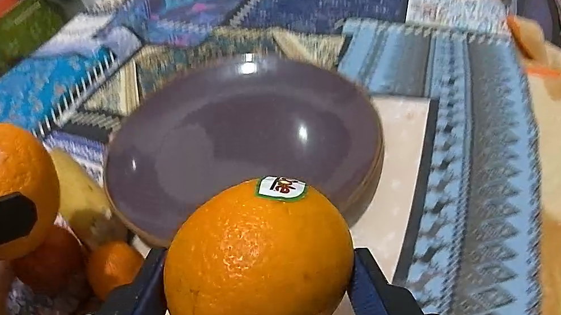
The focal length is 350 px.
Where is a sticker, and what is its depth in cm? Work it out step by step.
Location: (272, 187)
Endpoints: (256, 185), (306, 191)
Size in the image = √((306 − 256)² + (191 − 185)²) = 50 px
True size ≈ 1.3 cm
Depth = focal length × true size / size in the image = 350 × 1.3 / 50 = 9.1 cm
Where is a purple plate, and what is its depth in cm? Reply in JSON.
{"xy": [240, 118], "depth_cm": 27.0}
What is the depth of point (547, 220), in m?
0.16
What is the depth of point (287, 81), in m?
0.28
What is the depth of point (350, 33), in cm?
34.5
